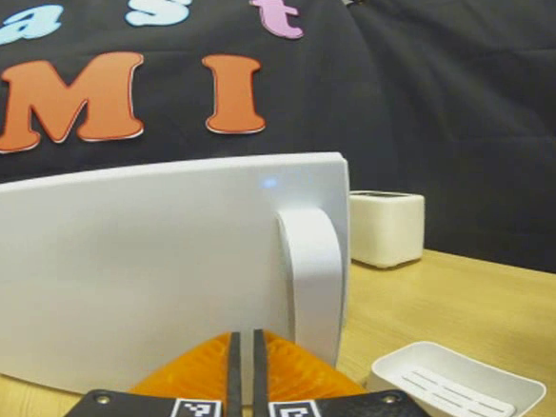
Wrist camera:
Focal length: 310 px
the door located at (106,268)-point (451,103) closer to camera:
door located at (106,268)
real distance the door located at (106,268) to point (114,45) (mm):
787
point (114,45) camera range (mm):
608
point (135,107) depth value (mm):
646
point-to-point distance point (140,7)–point (316,253) (mm):
945
farther one between point (140,7) and point (316,253):
point (140,7)
depth of point (219,101) (mm):
731
point (398,120) camera distance (mm):
834
